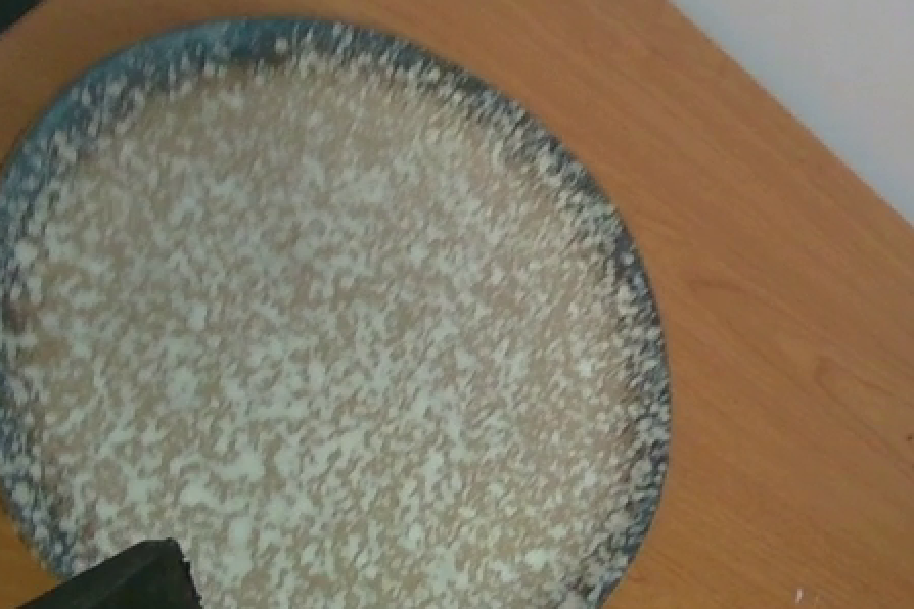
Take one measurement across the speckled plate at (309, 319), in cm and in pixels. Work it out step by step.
Real span ≈ 26.0 cm
Edges: (23, 137), (612, 588)
Span in pixels = √((612 - 23)² + (588 - 137)²) = 742 px
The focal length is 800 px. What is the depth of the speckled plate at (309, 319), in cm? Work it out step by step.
Distance = focal length · real span / span in pixels = 800 · 26.0 / 742 = 28.0 cm
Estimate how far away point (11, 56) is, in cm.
27.8
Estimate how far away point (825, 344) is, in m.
0.507
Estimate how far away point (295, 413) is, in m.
0.281
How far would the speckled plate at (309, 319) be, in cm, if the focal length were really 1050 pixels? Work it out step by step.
Distance = focal length · real span / span in pixels = 1050 · 26.0 / 742 = 36.8 cm
